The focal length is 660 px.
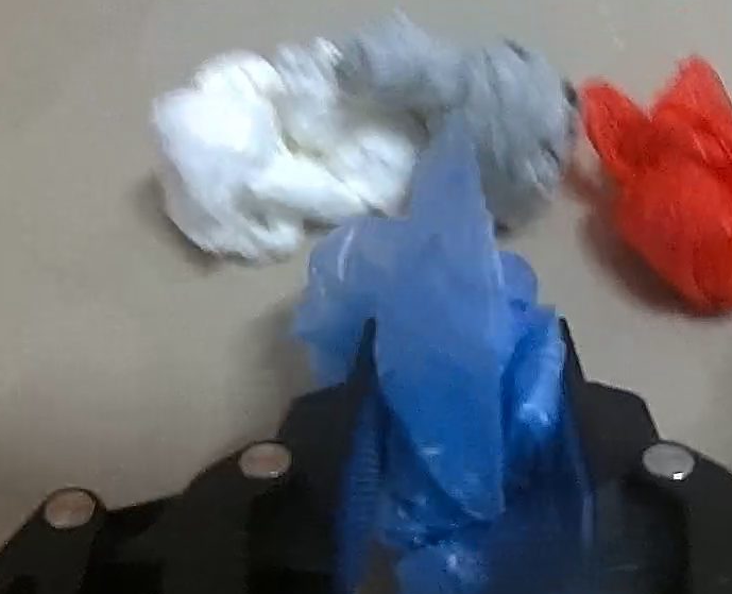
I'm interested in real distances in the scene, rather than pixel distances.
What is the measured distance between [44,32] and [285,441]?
256 millimetres

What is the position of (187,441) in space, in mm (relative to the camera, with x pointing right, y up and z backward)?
(-45, -37, -158)

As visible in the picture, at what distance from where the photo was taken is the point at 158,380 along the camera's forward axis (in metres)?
0.167

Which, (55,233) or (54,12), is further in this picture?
(54,12)

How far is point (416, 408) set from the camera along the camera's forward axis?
101mm

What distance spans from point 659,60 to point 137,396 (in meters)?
0.230

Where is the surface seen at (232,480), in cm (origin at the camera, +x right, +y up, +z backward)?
(-1.7, -2.4, -8.1)

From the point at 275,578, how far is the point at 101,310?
0.422ft

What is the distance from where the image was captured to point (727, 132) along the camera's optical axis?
160 millimetres

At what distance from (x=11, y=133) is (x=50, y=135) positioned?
20 mm

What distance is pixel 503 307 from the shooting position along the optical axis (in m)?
0.098

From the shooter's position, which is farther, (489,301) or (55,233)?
(55,233)

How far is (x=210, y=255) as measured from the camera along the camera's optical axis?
0.189 meters

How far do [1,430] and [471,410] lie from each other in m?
0.134

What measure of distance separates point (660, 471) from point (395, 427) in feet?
0.142

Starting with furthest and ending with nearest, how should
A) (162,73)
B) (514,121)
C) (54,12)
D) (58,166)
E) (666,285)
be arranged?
(54,12), (162,73), (58,166), (666,285), (514,121)

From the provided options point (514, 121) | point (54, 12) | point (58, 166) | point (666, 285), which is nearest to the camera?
point (514, 121)

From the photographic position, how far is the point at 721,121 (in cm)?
16.3

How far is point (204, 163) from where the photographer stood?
0.163 meters

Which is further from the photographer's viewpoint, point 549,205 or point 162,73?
point 162,73

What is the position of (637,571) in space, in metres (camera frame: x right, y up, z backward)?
(0.030, -0.033, -0.067)

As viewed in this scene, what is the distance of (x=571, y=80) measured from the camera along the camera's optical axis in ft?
0.754

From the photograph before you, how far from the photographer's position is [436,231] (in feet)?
0.349
